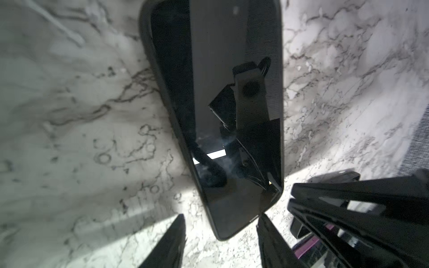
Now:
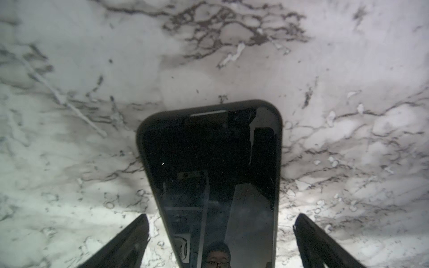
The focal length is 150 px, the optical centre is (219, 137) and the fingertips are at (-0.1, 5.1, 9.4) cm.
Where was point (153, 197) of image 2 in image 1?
[162, 132]
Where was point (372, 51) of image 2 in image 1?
out of view
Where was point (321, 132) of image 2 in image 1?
[299, 35]
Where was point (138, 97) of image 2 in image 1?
out of view
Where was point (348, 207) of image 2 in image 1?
[320, 110]
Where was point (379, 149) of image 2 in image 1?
[333, 52]
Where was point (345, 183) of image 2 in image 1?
[317, 87]
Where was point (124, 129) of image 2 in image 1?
[110, 31]
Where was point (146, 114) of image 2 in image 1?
[139, 2]
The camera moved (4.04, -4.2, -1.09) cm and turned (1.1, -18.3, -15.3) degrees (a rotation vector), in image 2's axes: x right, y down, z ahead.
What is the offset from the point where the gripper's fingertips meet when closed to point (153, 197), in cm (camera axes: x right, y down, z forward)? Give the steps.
Same point in image 1: (162, 132)
Lens distortion: small
Corrected for the turn = (162, 132) rotated by (-1.1, 18.3, 15.3) degrees = (215, 127)
Disparity in y = 127 − 197 = -70 px
Pixels from centre = 127 − 137 = -10 px
Depth = (focal length × move down − pixels from centre × move ahead) / disparity = (150 × (-4.2) − (-10) × (-1.09)) / (-70) = (-630 − 10.9) / (-70) = -640.9 / (-70) = 9.2 cm
Right of the camera ≈ -4.1 cm
Down from the camera ≈ 3.4 cm
Offset = (right, down, depth) − fingertips = (-4.1, 3.4, 9.2) − (-0.1, 5.1, 9.4) = (-4.0, -1.7, -0.2) cm
Would the fingertips close on that exact spot? maybe
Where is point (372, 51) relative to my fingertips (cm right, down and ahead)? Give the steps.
Same point in image 1: out of view, so can't triangulate
Estimated depth ≈ 8.0 cm
Right of the camera ≈ 8.2 cm
Down from the camera ≈ -4.3 cm
Offset = (right, down, depth) − fingertips = (8.2, -4.3, 8.0) − (-0.1, 5.1, 9.4) = (8.3, -9.4, -1.4) cm
Would the fingertips close on that exact spot? no
